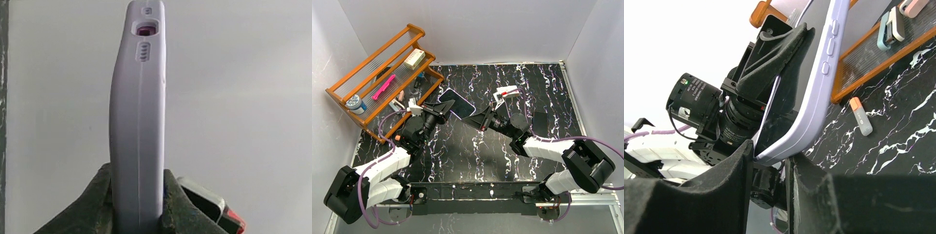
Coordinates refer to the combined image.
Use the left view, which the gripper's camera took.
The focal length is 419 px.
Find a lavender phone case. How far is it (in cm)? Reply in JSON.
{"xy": [137, 133], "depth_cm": 9.7}
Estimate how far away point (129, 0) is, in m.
0.881
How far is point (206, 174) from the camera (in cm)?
78.8
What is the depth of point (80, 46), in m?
0.859
